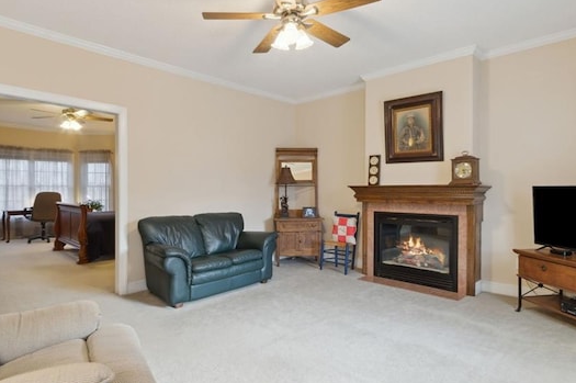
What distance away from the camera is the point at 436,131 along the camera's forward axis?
13.8 feet

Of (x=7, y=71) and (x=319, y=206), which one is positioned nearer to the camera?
(x=7, y=71)

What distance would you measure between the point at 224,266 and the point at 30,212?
6.91m

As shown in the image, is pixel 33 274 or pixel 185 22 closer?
pixel 185 22

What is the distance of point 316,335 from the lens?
2.86m

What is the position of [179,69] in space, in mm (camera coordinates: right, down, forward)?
(-1437, -1605, 4449)

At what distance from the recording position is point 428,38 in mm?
3662

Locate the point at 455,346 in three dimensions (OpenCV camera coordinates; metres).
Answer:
(1.30, 1.21, 2.67)

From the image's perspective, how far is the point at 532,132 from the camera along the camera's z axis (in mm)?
3817

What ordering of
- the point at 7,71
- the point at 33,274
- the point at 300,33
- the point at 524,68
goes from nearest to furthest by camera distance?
the point at 300,33
the point at 7,71
the point at 524,68
the point at 33,274

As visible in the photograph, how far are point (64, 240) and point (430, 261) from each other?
6532 mm

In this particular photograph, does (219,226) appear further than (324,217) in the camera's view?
No

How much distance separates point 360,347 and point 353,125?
3.59 m

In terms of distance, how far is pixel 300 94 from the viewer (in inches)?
229

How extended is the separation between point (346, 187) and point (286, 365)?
3524 millimetres

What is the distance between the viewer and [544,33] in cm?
359

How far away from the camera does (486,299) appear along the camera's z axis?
380 centimetres

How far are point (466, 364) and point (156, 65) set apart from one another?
443 cm

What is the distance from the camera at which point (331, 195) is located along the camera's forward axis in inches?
223

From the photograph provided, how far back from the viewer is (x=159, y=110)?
14.1ft

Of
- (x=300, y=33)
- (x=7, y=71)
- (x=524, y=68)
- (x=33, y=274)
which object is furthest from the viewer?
(x=33, y=274)

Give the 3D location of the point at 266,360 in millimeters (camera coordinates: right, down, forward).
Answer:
(-161, 1217, 2438)

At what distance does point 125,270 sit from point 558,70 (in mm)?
5286
